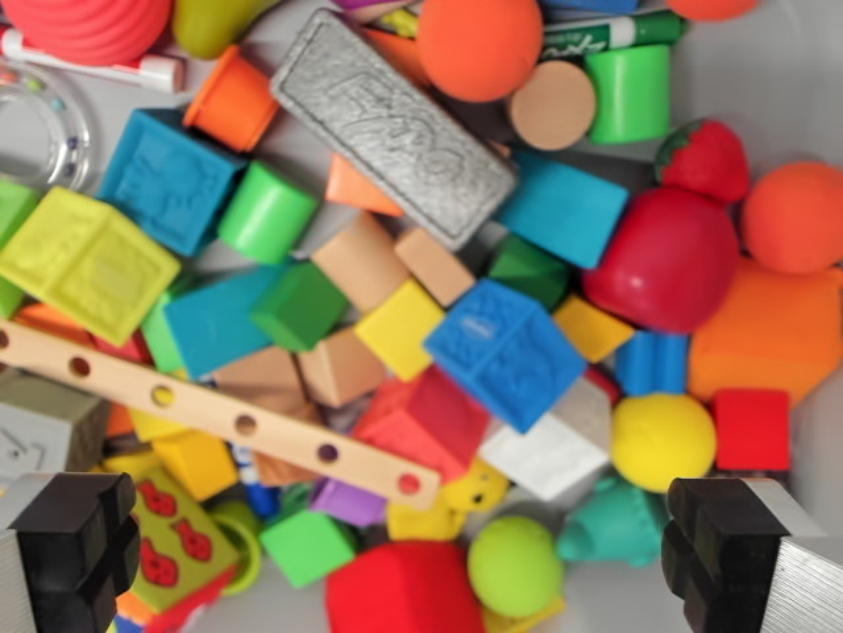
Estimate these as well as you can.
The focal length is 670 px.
In top-left-origin pixel coordinates, would checking whether the y of the green ball exceeds the y of the blue cube located at column 495, row 343 return true?
=> yes
If the photo is rotated 90 degrees clockwise, which ends up farther left: the blue cube located at column 495, row 343 or the green ball?
=> the green ball
